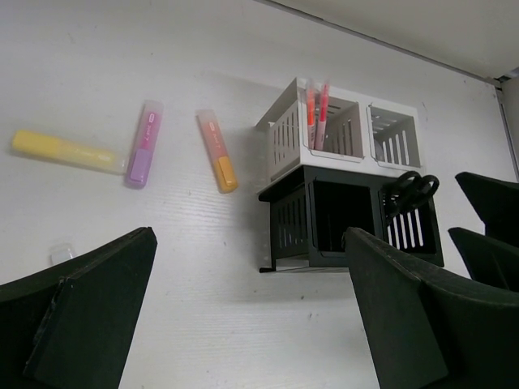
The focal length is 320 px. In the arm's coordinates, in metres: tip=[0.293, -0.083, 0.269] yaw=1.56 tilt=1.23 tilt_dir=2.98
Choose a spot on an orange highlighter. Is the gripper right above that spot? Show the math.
Orange highlighter: at (208, 121)
Spot straight below the gripper: (175, 275)
Error right in the image ≈ 0.028 m
Error up in the image ≈ 0.205 m
Image right, in the arm's axes = (cos(yaw), sin(yaw)) = (cos(1.56), sin(1.56)) = (0.011, 1.000)
Image up, in the arm's axes = (-sin(yaw), cos(yaw)) = (-1.000, 0.011)
Move = error right · image right + error up · image up = 0.028 · (0.011, 1.000) + 0.205 · (-1.000, 0.011) = (-0.205, 0.030) m
Goal = tip + move = (0.293, -0.083) + (-0.205, 0.030) = (0.088, -0.053) m
Distance to move = √((-0.205)² + 0.030²) = 0.207 m
Lined up (within 0.02 m)? 0.207 ≥ 0.02, so no
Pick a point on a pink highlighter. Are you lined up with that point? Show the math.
Pink highlighter: at (139, 166)
Spot straight below the gripper: (175, 275)
Error right in the image ≈ -0.053 m
Error up in the image ≈ 0.124 m
Image right, in the arm's axes = (cos(yaw), sin(yaw)) = (cos(1.56), sin(1.56)) = (0.011, 1.000)
Image up, in the arm's axes = (-sin(yaw), cos(yaw)) = (-1.000, 0.011)
Move = error right · image right + error up · image up = -0.053 · (0.011, 1.000) + 0.124 · (-1.000, 0.011) = (-0.125, -0.052) m
Goal = tip + move = (0.293, -0.083) + (-0.125, -0.052) = (0.168, -0.135) m
Distance to move = √((-0.125)² + (-0.052)²) = 0.135 m
Lined up (within 0.02 m)? 0.135 ≥ 0.02, so no
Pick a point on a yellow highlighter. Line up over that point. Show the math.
Yellow highlighter: at (40, 145)
Spot straight below the gripper: (175, 275)
Error right in the image ≈ -0.156 m
Error up in the image ≈ 0.133 m
Image right, in the arm's axes = (cos(yaw), sin(yaw)) = (cos(1.56), sin(1.56)) = (0.011, 1.000)
Image up, in the arm's axes = (-sin(yaw), cos(yaw)) = (-1.000, 0.011)
Move = error right · image right + error up · image up = -0.156 · (0.011, 1.000) + 0.133 · (-1.000, 0.011) = (-0.135, -0.155) m
Goal = tip + move = (0.293, -0.083) + (-0.135, -0.155) = (0.158, -0.238) m
Distance to move = √((-0.135)² + (-0.155)²) = 0.206 m
Lined up already (within 0.02 m)? 0.206 ≥ 0.02, so no
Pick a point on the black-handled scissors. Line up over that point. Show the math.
Black-handled scissors: at (411, 190)
Spot straight below the gripper: (175, 275)
Error right in the image ≈ 0.246 m
Error up in the image ≈ 0.091 m
Image right, in the arm's axes = (cos(yaw), sin(yaw)) = (cos(1.56), sin(1.56)) = (0.011, 1.000)
Image up, in the arm's axes = (-sin(yaw), cos(yaw)) = (-1.000, 0.011)
Move = error right · image right + error up · image up = 0.246 · (0.011, 1.000) + 0.091 · (-1.000, 0.011) = (-0.088, 0.247) m
Goal = tip + move = (0.293, -0.083) + (-0.088, 0.247) = (0.205, 0.164) m
Distance to move = √((-0.088)² + 0.247²) = 0.262 m
Lined up already (within 0.02 m)? 0.262 ≥ 0.02, so no
